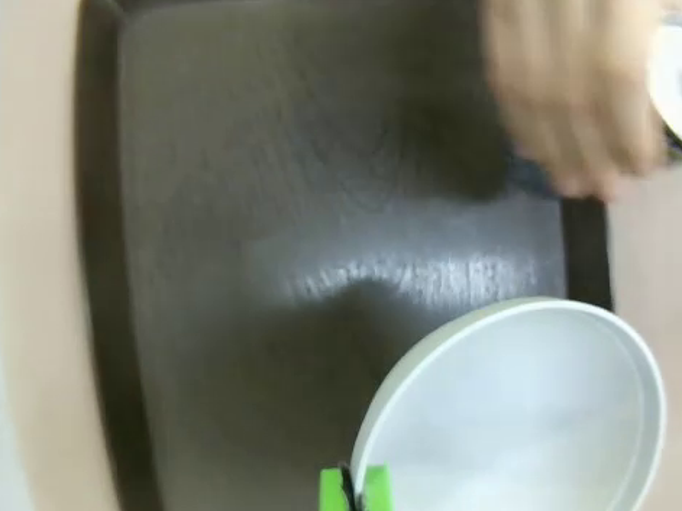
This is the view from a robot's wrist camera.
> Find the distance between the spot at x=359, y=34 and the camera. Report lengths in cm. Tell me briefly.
That's 28.5 centimeters.
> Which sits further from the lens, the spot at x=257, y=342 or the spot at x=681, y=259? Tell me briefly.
I think the spot at x=681, y=259.
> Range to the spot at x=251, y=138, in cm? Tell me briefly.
27.5 centimeters, roughly.
